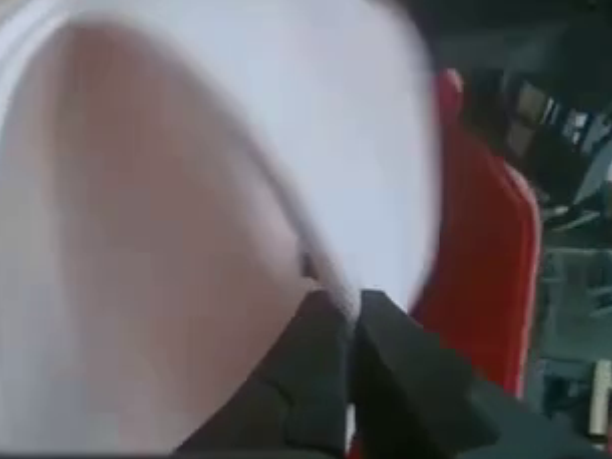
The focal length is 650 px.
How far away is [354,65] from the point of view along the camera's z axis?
0.14m

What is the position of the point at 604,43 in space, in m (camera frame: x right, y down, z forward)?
(0.084, -0.053, 0.186)

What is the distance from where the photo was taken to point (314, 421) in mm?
66

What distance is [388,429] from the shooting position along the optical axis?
0.08 meters

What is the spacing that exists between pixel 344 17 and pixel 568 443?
104 mm

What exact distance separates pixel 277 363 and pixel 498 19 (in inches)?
5.27

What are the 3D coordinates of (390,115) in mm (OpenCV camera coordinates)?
(18, -25, 144)

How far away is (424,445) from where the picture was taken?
2.67 inches

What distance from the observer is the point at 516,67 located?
0.19 meters

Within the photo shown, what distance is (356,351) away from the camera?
92 millimetres

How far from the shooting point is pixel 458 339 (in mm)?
733

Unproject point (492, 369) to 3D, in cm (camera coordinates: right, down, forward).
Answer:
(19.6, 14.8, 69.9)

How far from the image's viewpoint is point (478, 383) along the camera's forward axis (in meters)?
0.07

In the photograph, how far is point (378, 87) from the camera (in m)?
0.14
